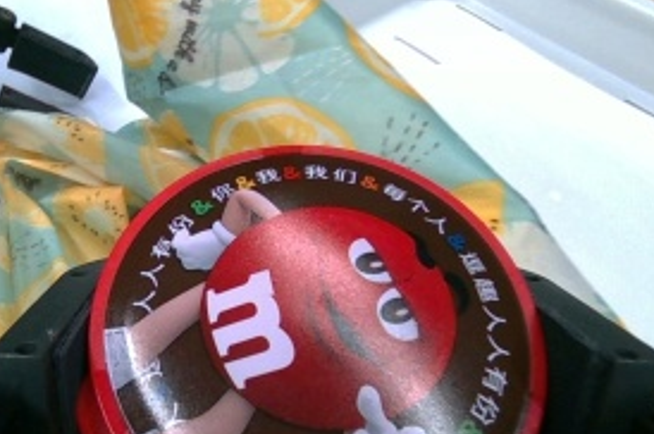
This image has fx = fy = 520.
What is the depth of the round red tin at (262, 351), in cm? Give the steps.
Real span ≈ 6.7 cm
Opposite edges: (89, 351), (543, 351)
Apparent span = 543 - 89 = 454 px
Depth = focal length * real span / apparent span = 520 * 6.7 / 454 = 7.7 cm
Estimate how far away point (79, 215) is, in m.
0.20
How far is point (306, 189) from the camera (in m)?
0.09
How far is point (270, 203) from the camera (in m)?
0.09
